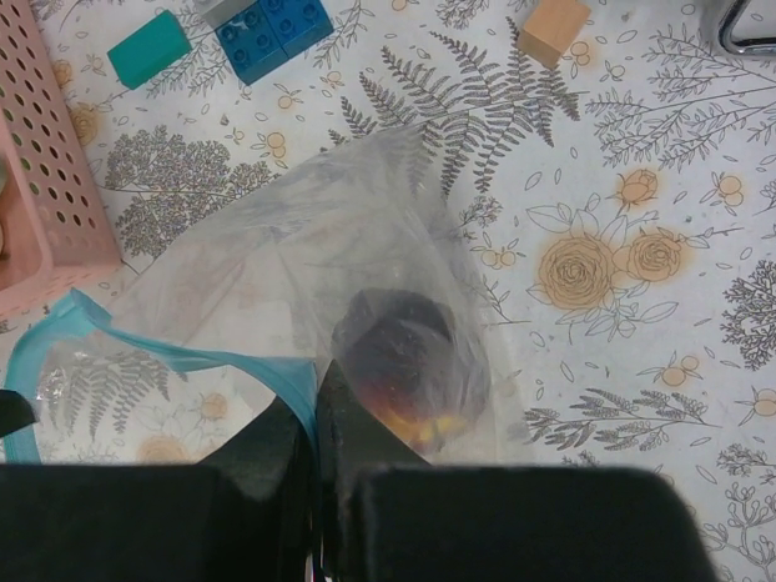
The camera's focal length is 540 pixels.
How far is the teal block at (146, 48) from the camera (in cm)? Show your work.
Physical size ≈ 2.7 cm
Opposite edges: (136, 32), (161, 69)
Size in pixels = sqrt((161 - 136)^2 + (69 - 32)^2) = 45 px
Distance from the camera = focal length * physical size / size in pixels = 540 * 2.7 / 45 = 32.4 cm
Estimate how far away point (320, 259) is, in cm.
33.1
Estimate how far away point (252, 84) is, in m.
0.34
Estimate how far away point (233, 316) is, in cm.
33.0
